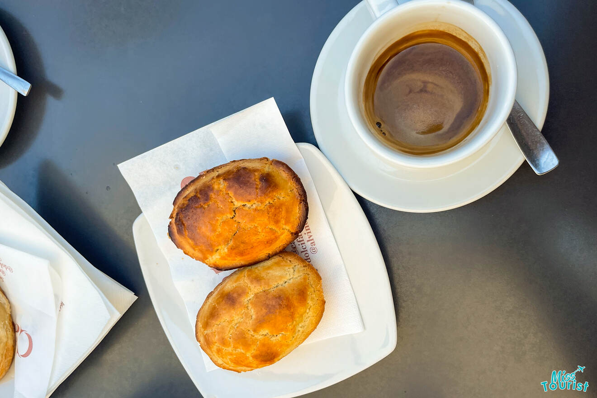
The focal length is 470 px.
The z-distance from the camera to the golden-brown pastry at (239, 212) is 25 centimeters.
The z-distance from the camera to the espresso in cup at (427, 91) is 24 centimeters.
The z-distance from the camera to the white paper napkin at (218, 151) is 27 centimeters.
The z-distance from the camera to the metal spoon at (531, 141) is 22 centimeters.
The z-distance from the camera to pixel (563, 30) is 26 centimeters.
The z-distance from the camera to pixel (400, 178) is 24 centimeters.
